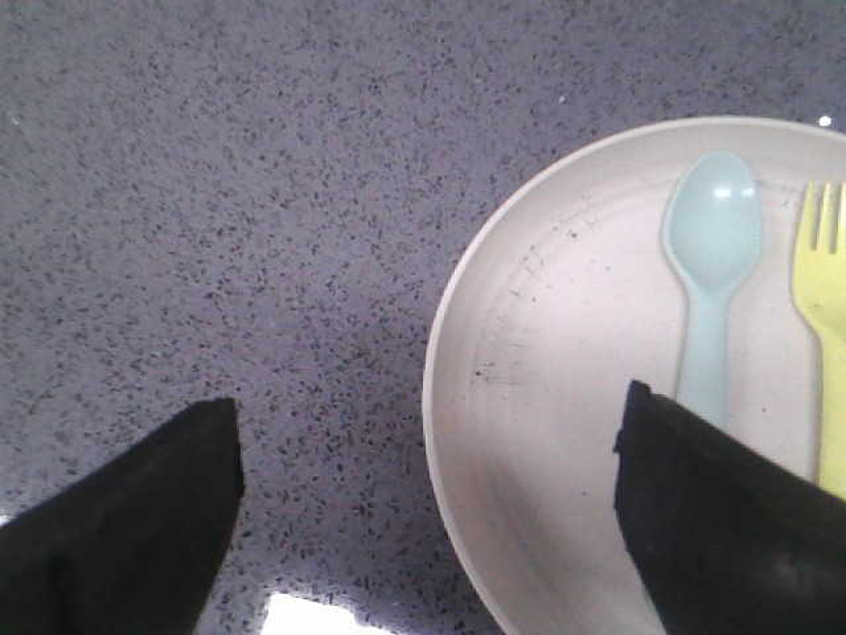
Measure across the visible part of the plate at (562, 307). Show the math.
True size ≈ 13.1 cm
Opposite edges: (428, 353), (815, 396)
Apparent size = √((815 - 428)² + (396 - 353)²) = 389 px
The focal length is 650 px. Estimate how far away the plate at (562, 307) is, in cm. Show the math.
Depth = focal length × true size / apparent size = 650 × 13.1 / 389 = 21.9 cm
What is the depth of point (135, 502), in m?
0.077
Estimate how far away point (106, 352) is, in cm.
25.3
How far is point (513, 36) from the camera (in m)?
0.287
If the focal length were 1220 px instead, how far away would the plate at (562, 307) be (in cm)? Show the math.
Depth = focal length × true size / apparent size = 1220 × 13.1 / 389 = 41.1 cm
